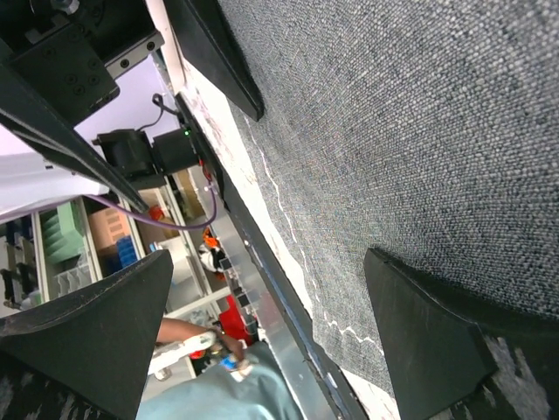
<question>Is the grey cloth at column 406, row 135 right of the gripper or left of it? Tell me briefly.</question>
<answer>I'm going with right.</answer>
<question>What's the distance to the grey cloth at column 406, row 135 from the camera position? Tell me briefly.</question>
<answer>The camera is 3.9 in from the grey cloth at column 406, row 135.</answer>
